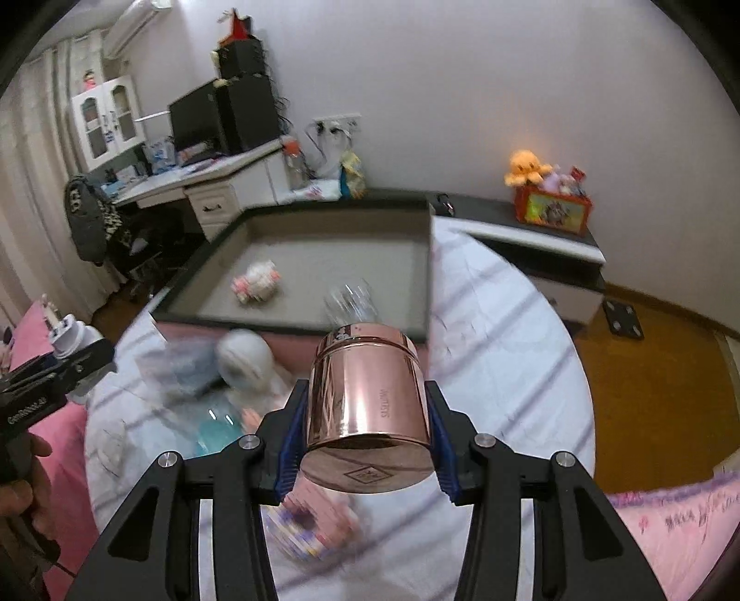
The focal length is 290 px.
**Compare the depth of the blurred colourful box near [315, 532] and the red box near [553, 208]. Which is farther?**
the red box

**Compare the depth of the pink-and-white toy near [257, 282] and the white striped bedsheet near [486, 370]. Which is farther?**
the pink-and-white toy

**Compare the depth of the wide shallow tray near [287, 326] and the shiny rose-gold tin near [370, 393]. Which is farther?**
the wide shallow tray

